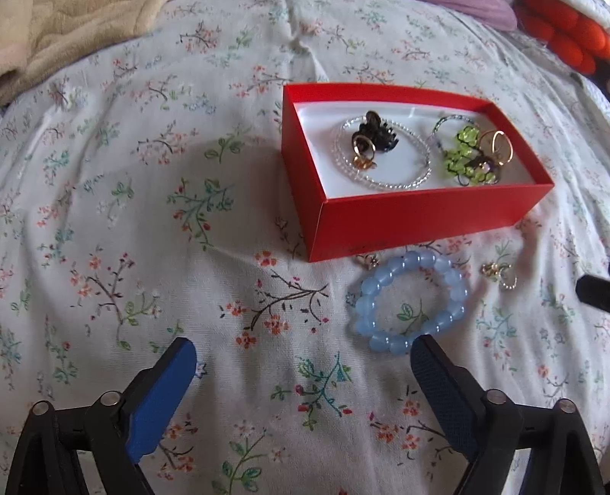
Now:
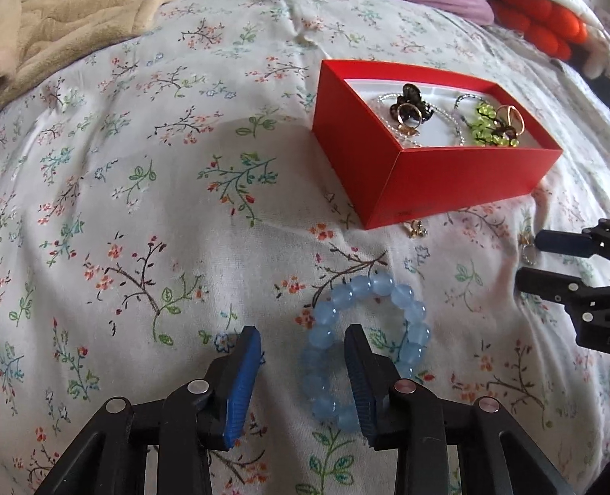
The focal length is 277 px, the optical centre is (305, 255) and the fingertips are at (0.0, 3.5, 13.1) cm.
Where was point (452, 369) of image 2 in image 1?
[372, 407]
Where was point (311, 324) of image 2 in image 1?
[248, 345]
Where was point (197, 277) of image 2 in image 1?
[154, 297]
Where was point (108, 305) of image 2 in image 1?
[86, 310]
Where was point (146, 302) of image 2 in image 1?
[114, 312]
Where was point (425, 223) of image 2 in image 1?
[379, 257]
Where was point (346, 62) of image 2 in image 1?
[312, 84]
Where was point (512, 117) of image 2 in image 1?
[499, 144]
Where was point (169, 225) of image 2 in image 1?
[138, 244]
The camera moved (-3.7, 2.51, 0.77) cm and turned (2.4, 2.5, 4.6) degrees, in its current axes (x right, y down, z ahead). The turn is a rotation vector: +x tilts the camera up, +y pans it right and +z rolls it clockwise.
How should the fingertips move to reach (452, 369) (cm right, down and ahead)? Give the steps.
Match in image 1: (372, 407)
Lens distortion: too large to triangulate
Estimated depth ≈ 11.8 cm
Right of the camera ≈ 7.5 cm
Down from the camera ≈ 5.8 cm
Offset = (right, down, depth) - fingertips = (7.5, 5.8, 11.8) - (0.0, 3.5, 13.1) = (7.5, 2.3, -1.3) cm
Would the fingertips close on that exact spot? no
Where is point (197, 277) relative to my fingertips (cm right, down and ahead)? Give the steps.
Match in image 1: (154, 297)
Lens distortion: too large to triangulate
Estimated depth ≈ 12.6 cm
Right of the camera ≈ -5.2 cm
Down from the camera ≈ 1.1 cm
Offset = (right, down, depth) - fingertips = (-5.2, 1.1, 12.6) - (0.0, 3.5, 13.1) = (-5.2, -2.4, -0.5) cm
Would the fingertips close on that exact spot? no
